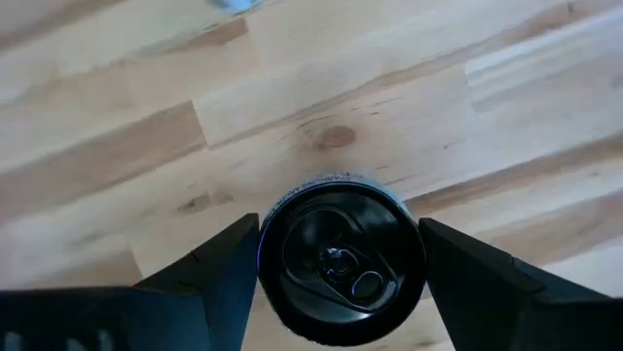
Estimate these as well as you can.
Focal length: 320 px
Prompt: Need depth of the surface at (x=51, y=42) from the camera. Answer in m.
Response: Maybe 0.250 m.

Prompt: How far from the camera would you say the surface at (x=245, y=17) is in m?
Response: Looks like 0.240 m.

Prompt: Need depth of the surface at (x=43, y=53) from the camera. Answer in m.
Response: 0.252 m or so.

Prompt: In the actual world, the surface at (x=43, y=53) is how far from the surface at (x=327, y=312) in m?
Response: Roughly 0.306 m in a straight line.

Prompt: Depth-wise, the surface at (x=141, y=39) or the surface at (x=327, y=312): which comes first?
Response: I'd say the surface at (x=327, y=312).

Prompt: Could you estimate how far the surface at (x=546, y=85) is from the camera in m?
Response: I'd say 0.235 m.

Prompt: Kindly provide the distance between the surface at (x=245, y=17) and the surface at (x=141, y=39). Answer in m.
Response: 0.085 m

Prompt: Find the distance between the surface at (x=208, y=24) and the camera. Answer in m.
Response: Approximately 0.242 m.

